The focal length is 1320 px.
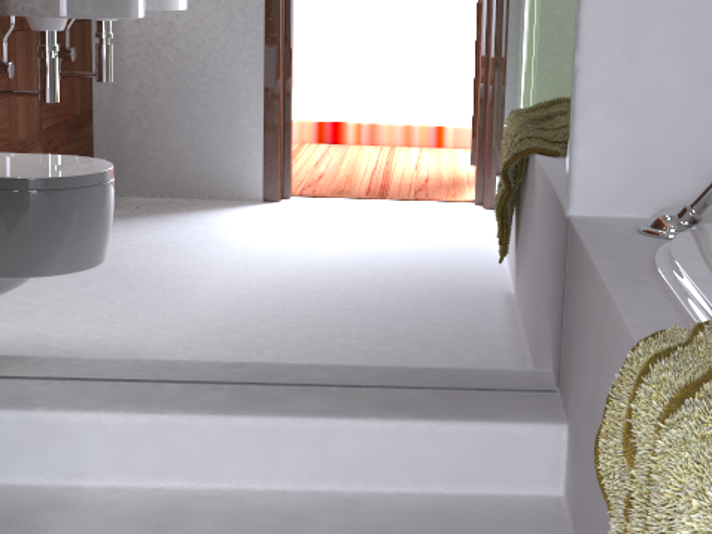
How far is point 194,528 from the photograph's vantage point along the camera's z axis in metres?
2.11

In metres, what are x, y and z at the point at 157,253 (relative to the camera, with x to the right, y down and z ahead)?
(-0.34, -0.02, 2.35)

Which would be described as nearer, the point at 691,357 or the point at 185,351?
the point at 691,357

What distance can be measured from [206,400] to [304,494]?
240 mm

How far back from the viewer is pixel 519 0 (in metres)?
2.21

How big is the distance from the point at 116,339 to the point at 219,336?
18 cm

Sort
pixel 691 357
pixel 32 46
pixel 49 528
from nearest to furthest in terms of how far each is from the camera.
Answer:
pixel 691 357, pixel 49 528, pixel 32 46

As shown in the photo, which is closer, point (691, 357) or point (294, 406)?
point (691, 357)

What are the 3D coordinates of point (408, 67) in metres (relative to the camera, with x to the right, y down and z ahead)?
(0.09, -0.34, 2.25)

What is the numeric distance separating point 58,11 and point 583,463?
1.14m

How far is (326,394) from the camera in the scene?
2.35m

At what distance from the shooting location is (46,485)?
228cm

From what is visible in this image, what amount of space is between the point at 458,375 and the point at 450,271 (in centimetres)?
19

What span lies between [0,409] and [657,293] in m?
1.13

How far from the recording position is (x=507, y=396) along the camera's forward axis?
235 cm

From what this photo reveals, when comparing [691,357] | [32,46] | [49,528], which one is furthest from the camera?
[32,46]

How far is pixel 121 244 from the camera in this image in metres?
2.35

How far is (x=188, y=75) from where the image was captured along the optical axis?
228cm

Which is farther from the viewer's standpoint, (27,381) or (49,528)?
(27,381)

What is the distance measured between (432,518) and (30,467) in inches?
26.7

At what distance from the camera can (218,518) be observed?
84.6 inches

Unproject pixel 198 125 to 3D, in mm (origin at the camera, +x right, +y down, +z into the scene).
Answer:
(-267, -243, 2296)

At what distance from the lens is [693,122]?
2.26 m
